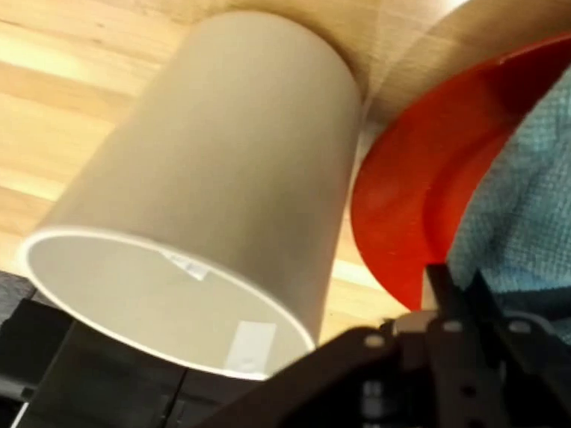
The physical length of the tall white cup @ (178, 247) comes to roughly six inches.
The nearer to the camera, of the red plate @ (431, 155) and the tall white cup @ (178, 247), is the tall white cup.
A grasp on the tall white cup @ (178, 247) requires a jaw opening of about three inches.
